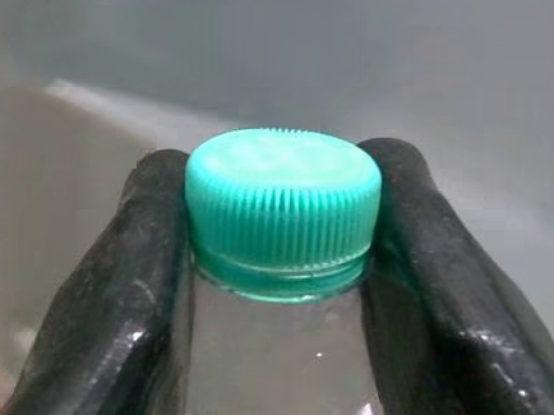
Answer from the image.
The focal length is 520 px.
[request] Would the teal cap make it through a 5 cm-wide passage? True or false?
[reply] true
